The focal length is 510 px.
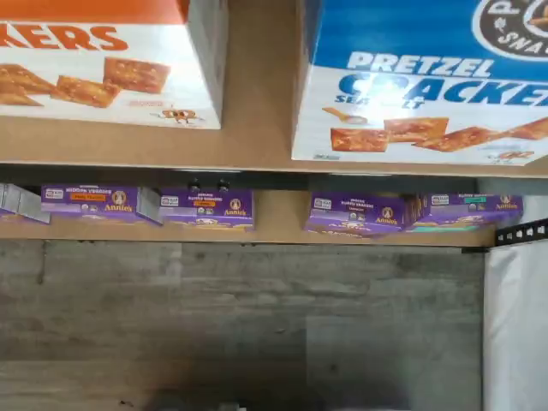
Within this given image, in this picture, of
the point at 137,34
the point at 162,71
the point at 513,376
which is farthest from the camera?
the point at 513,376

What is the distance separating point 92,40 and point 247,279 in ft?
2.73

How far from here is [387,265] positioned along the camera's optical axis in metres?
1.01

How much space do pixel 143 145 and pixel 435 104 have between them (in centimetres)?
17.4

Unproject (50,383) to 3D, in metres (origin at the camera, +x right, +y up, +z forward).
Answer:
(-0.431, -0.315, 0.973)

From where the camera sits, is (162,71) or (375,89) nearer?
(375,89)

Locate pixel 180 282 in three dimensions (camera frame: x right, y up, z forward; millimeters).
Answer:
(-196, -132, 1002)

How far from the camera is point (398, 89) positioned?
193mm

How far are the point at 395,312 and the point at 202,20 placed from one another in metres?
0.87

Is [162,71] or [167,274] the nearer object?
[162,71]

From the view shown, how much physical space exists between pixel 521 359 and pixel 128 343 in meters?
0.73

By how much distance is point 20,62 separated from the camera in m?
0.22

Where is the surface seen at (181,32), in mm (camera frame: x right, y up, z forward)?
(-36, 65, 187)

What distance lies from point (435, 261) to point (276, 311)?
1.070 ft

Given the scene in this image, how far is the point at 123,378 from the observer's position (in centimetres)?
97.7

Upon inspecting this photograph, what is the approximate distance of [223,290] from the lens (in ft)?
3.29

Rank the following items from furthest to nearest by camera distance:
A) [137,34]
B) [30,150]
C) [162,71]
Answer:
[30,150], [162,71], [137,34]

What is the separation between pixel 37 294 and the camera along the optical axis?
99.3 cm

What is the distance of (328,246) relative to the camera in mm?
1014

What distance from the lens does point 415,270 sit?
1.01 metres

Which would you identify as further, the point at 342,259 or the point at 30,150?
the point at 342,259

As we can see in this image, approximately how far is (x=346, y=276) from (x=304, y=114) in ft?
2.65

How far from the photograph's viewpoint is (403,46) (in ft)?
0.53
